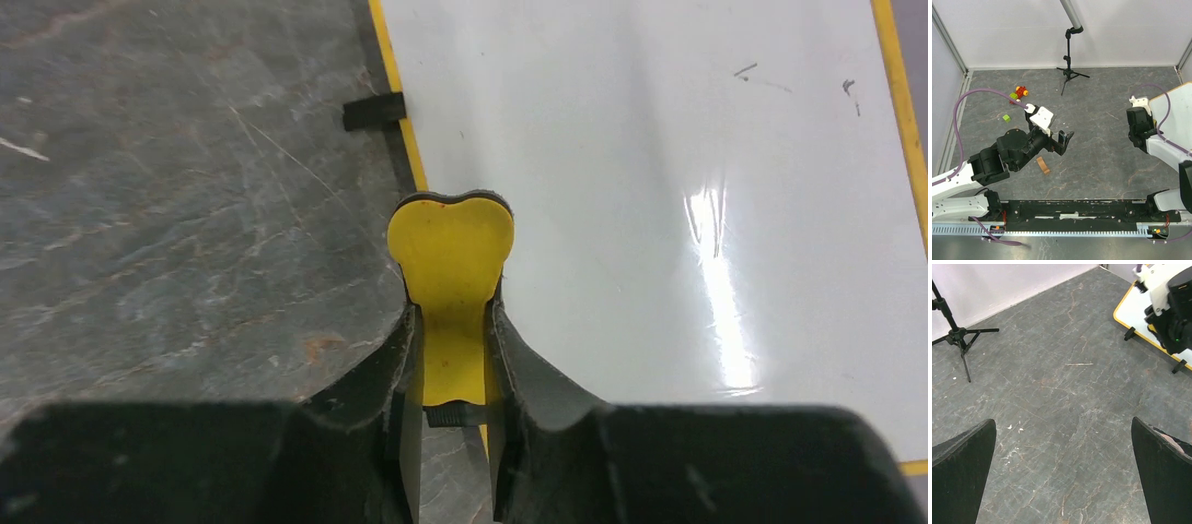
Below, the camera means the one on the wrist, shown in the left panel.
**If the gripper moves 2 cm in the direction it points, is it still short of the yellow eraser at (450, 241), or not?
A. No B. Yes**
A. No

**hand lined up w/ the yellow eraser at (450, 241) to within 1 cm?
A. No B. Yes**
A. No

